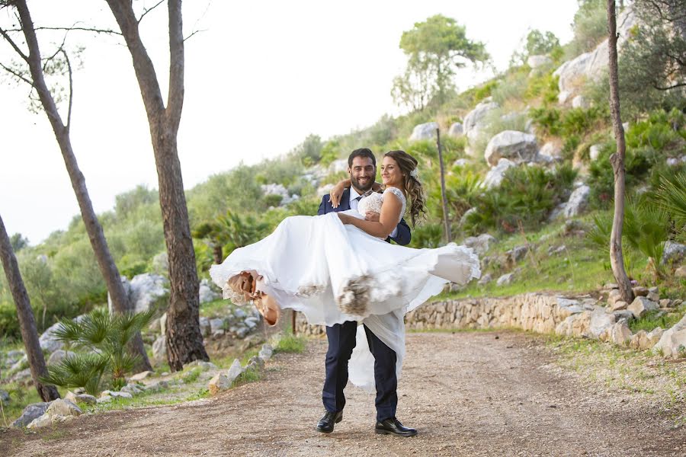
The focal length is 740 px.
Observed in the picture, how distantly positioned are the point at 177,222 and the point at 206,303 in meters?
10.9

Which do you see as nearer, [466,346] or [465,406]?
[465,406]

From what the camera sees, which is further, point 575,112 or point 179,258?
point 575,112

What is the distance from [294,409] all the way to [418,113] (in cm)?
3992

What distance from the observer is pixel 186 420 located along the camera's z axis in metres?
6.37

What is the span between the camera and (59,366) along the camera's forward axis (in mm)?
9609

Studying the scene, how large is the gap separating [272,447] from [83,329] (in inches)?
217

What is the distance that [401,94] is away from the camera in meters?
48.6

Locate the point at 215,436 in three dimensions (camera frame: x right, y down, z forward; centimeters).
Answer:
(-93, 152, 543)

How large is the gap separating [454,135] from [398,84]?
38.4ft

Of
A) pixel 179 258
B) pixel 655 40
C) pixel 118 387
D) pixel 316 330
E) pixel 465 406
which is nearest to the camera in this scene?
pixel 465 406

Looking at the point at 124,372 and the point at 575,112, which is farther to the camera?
the point at 575,112

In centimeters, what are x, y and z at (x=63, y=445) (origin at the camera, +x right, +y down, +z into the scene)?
(-218, 170, 580)

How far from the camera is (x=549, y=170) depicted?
21172 millimetres

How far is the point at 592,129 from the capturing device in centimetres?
2547

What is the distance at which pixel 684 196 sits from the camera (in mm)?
8219

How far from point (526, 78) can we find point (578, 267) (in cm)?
2734

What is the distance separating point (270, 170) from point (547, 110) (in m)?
20.1

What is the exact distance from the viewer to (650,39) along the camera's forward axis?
15.8 m

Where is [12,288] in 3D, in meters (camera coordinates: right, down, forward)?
(-5.75, 1.04, 12.92)

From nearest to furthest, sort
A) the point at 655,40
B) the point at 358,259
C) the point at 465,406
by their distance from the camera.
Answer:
the point at 358,259, the point at 465,406, the point at 655,40

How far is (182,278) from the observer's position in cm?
1227

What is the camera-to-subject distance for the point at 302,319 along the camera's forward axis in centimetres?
1895
